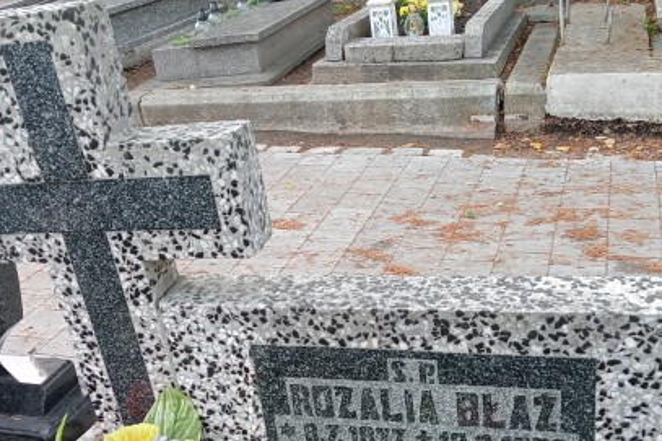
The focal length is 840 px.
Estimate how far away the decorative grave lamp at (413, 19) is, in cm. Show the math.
Endpoints: (413, 5), (413, 36)
True size ≈ 19.3 cm
Size in the image = 36 - 5 = 31 px
Depth = focal length * true size / size in the image = 840 * 19.3 / 31 = 523.0 cm
